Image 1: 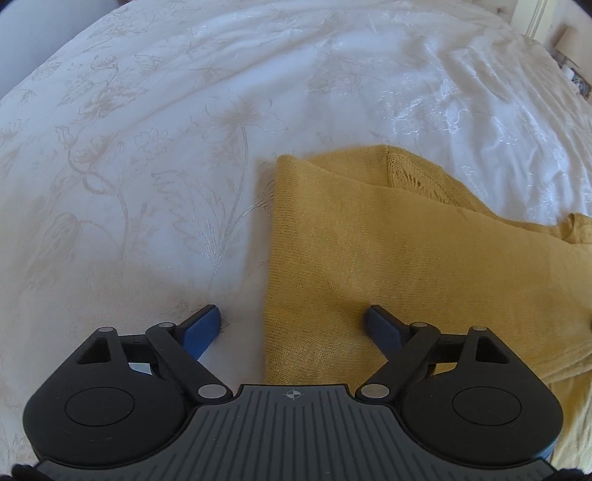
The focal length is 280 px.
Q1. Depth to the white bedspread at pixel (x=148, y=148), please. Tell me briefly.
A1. Roughly 7.0 in from the viewpoint.

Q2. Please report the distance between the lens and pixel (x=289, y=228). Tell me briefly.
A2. Approximately 6.0 in.

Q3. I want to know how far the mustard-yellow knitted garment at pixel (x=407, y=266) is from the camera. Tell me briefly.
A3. That's 5.8 in.

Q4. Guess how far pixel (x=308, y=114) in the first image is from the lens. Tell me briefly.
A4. I'd estimate 8.0 in.

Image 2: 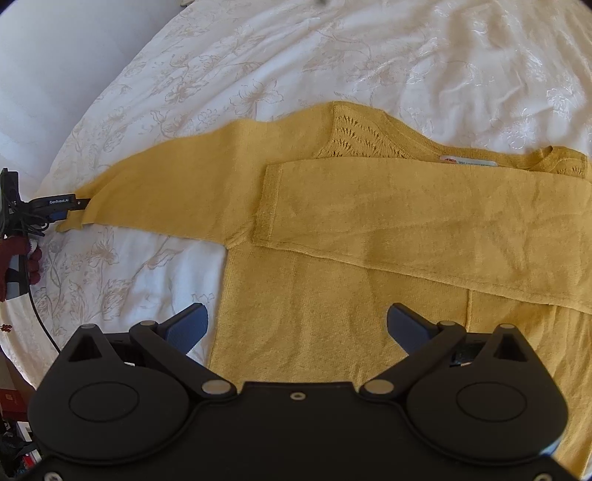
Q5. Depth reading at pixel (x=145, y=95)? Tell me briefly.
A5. Close to 16.2 in.

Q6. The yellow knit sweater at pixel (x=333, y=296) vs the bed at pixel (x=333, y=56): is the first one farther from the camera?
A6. no

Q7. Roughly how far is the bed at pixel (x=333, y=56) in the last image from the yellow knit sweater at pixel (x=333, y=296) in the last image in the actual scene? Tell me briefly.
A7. About 12.2 in.

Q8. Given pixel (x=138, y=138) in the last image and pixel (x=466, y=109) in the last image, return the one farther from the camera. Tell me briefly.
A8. Pixel (x=138, y=138) in the last image is further away.

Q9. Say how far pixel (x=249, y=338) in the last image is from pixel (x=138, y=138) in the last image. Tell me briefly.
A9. The distance is about 14.1 in.

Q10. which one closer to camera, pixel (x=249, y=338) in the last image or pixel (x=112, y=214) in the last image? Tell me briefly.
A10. The nearer one is pixel (x=249, y=338) in the last image.

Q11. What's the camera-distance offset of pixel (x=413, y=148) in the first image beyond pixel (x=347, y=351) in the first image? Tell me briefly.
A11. Roughly 2.7 in farther from the camera.

